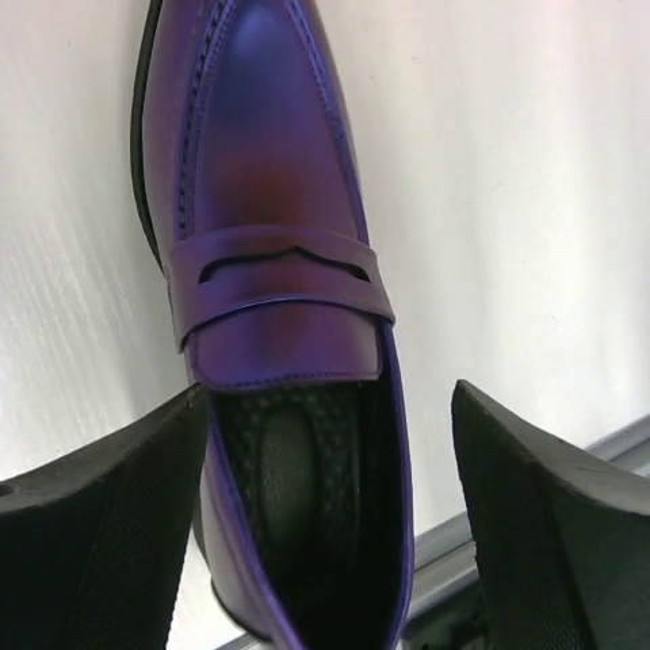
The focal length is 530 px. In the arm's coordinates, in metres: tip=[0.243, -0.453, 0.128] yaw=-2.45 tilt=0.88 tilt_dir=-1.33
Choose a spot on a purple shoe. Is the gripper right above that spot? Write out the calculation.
Purple shoe: pixel (251, 210)
Going straight down, the gripper lands at: (302, 382)
Gap right in the picture ≈ -0.004 m
Gap up in the picture ≈ 0.055 m
Picture right, in the arm's axes = (cos(yaw), sin(yaw)) = (cos(-2.45), sin(-2.45)) = (-0.770, -0.638)
Picture up, in the arm's axes = (-sin(yaw), cos(yaw)) = (0.638, -0.770)
Move = gap right × picture right + gap up × picture up = -0.004 × (-0.770, -0.638) + 0.055 × (0.638, -0.770) = (0.038, -0.040) m
Goal = tip + move = (0.243, -0.453) + (0.038, -0.040) = (0.281, -0.493) m
Length of the move = √(0.038² + (-0.040)²) = 0.055 m
Lined up (within 0.02 m)? 0.055 ≥ 0.02, so no
